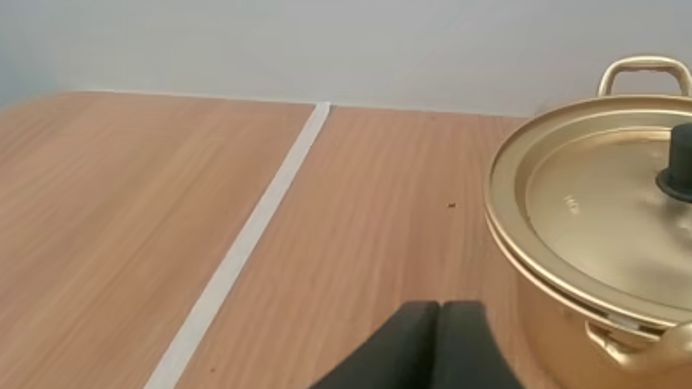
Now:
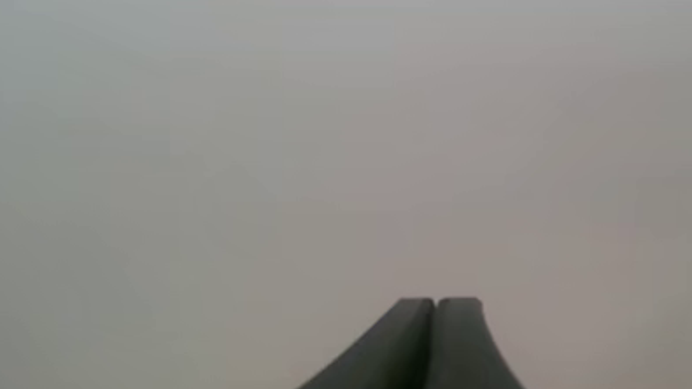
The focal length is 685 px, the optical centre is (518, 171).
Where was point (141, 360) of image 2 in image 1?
out of view
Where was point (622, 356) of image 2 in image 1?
out of view
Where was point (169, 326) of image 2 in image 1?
out of view
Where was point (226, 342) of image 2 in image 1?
out of view
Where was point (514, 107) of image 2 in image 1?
out of view
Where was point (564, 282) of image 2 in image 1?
out of view
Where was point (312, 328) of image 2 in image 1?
out of view
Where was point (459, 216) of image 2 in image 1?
out of view
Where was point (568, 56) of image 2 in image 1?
out of view
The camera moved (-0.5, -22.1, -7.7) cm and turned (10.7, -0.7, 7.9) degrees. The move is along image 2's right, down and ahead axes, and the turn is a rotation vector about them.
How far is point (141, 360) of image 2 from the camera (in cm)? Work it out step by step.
In image 1: out of view, so can't triangulate
Depth ≈ 50.8 cm
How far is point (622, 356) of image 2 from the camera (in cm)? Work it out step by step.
In image 1: out of view, so can't triangulate
Depth ≈ 51.6 cm
